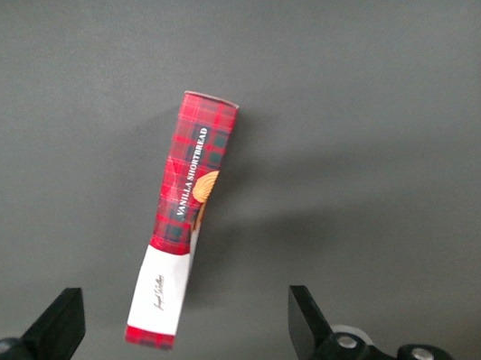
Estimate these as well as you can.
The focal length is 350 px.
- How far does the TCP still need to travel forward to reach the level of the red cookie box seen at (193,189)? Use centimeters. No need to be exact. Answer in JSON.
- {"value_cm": 10}
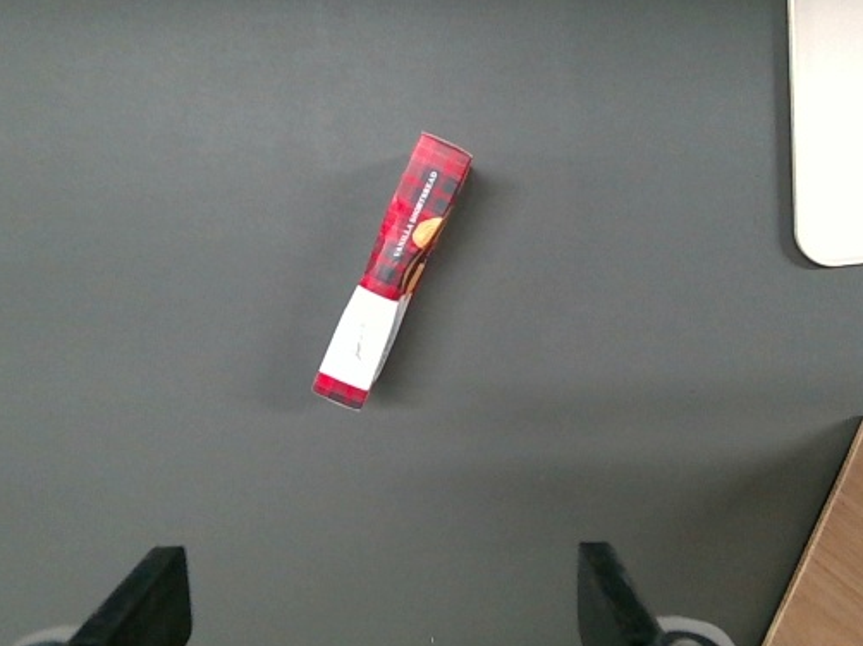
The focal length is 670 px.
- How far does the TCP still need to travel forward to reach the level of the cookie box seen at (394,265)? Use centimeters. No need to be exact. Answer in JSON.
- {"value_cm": 34}
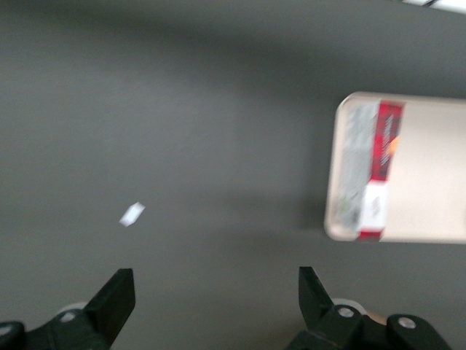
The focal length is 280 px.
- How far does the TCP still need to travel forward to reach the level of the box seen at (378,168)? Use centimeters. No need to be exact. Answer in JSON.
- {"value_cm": 31}
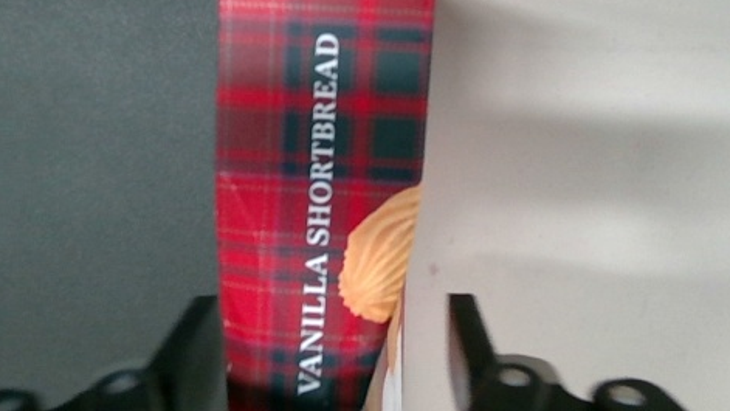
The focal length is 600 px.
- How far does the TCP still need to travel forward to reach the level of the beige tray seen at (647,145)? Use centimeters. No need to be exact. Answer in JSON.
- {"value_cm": 6}
